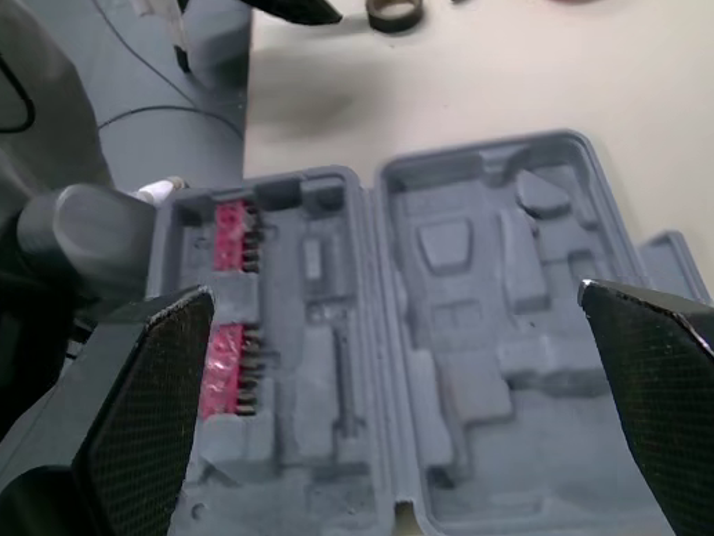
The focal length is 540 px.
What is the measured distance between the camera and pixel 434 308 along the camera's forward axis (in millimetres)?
275

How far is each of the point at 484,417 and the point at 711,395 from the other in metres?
0.186

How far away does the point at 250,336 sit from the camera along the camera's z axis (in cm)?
28.0

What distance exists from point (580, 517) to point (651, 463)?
15.4 cm

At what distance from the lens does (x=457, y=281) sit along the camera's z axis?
281mm

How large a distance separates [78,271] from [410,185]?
270 millimetres

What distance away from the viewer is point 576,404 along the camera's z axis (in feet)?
0.809

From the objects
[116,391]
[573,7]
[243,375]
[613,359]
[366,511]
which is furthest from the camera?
[573,7]

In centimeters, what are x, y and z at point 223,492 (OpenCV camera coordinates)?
(-6.1, 10.2, 24.8)

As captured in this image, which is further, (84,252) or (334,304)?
(84,252)

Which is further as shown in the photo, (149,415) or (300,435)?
(300,435)

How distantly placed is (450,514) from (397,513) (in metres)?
0.025

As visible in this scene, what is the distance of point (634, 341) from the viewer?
85 millimetres

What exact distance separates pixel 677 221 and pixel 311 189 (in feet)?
0.643

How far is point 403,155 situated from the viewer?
0.998 feet

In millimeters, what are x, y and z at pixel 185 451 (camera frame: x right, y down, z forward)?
(-27, 29, 85)

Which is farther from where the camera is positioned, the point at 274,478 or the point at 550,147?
the point at 550,147

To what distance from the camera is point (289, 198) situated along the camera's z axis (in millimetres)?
317

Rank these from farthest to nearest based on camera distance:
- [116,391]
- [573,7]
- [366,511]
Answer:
[573,7]
[366,511]
[116,391]

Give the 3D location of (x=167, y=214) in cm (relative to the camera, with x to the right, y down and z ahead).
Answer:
(-11.1, -3.2, 31.7)

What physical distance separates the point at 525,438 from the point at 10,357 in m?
0.323

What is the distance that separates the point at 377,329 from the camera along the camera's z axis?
262mm

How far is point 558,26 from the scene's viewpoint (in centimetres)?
36.4
